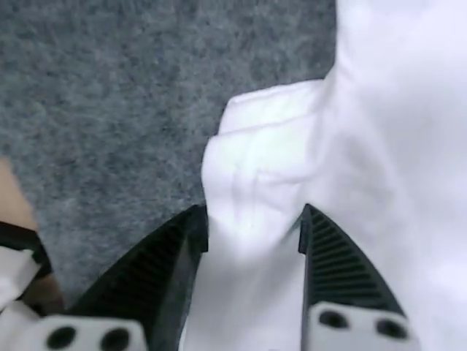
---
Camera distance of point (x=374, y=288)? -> Roughly 8.6 cm.
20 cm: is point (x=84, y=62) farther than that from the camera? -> No
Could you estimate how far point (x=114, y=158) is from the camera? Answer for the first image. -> Close to 10.8 cm.
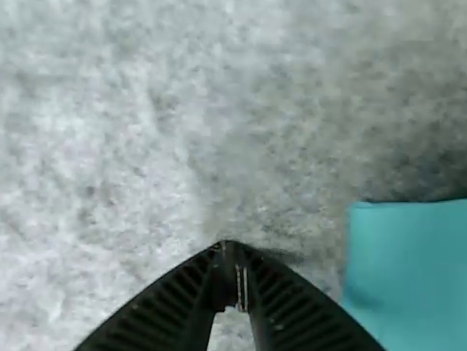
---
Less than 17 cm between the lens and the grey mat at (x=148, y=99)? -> Yes
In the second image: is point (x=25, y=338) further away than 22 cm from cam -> No
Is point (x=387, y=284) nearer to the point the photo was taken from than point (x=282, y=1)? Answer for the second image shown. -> No
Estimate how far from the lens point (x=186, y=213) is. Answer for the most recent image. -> Approximately 11.2 cm.
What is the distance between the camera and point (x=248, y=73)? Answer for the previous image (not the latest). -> I'd estimate 9.9 cm.
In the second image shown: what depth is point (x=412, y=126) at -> Approximately 10.1 cm.
